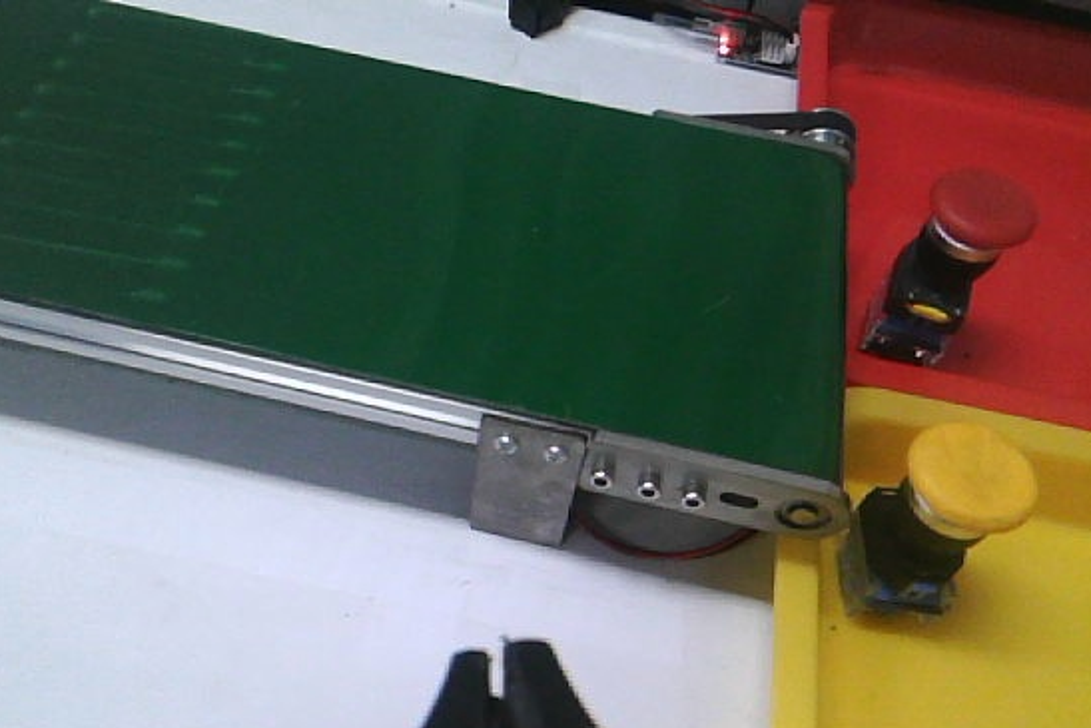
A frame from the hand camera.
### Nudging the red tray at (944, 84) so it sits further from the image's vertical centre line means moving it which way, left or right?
right

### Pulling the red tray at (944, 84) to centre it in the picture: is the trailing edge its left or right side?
right

